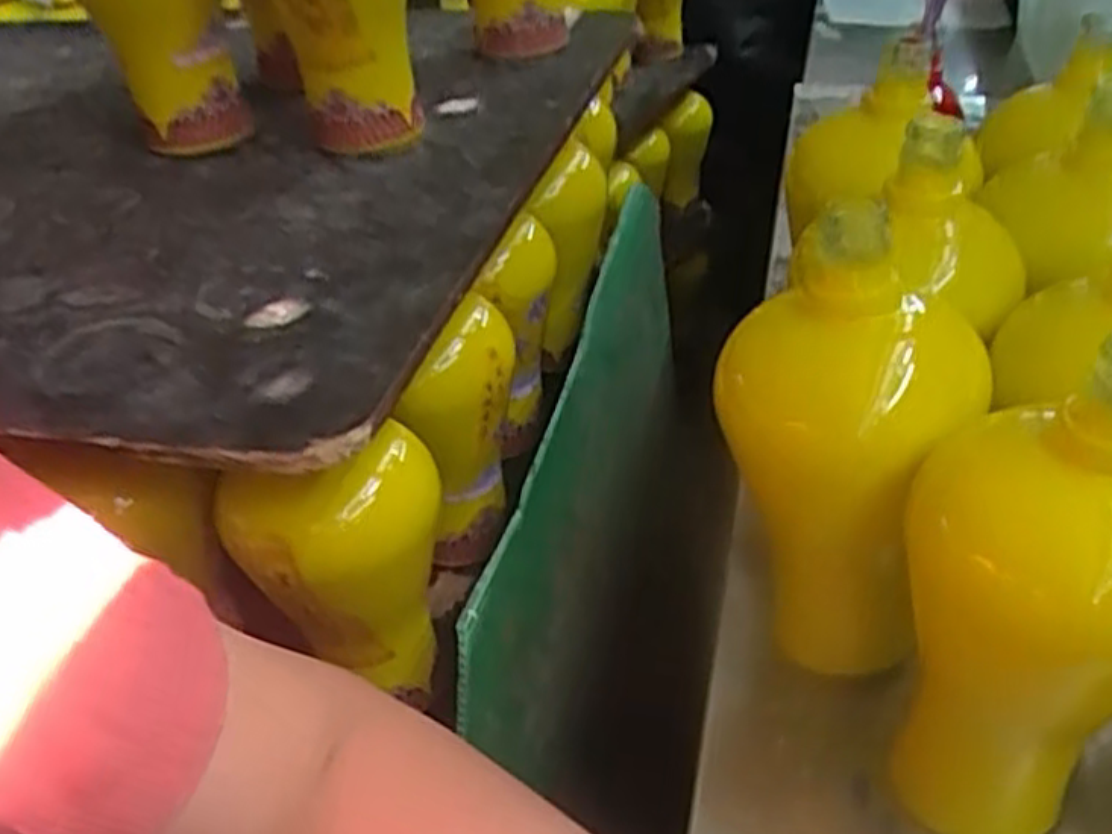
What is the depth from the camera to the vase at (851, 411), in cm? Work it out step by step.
Edge pixels: (872, 203), (846, 679)
True size parallel to the image plane ≈ 19.6 cm
Size in pixels = sqrt((872 - 846)^2 + (679 - 203)^2) = 477 px
Focal length ≈ 1020 px
Distance = focal length * true size / size in pixels = 1020 * 19.6 / 477 = 41.9 cm
